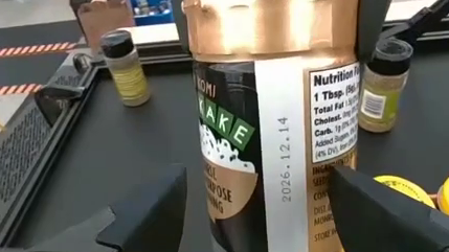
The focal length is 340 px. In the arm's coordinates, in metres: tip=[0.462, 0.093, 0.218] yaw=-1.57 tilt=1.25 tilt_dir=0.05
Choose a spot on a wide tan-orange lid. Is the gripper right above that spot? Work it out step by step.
Wide tan-orange lid: pixel (272, 12)
Going straight down, the gripper lands at: (259, 184)
Error right in the picture ~ 0.009 m
Error up in the picture ~ 0.020 m
Picture right, in the arm's axes = (cos(yaw), sin(yaw)) = (cos(-1.57), sin(-1.57)) = (0.001, -1.000)
Picture up, in the arm's axes = (-sin(yaw), cos(yaw)) = (1.000, 0.001)
Move = error right * picture right + error up * picture up = 0.009 * (0.001, -1.000) + 0.020 * (1.000, 0.001) = (0.020, -0.009) m
Goal = tip + move = (0.462, 0.093) + (0.020, -0.009) = (0.482, 0.084) m
Length of the move = sqrt(0.020**2 + (-0.009)**2) = 0.022 m
Lined up (within 0.02 m)? 0.022 >= 0.02, so no
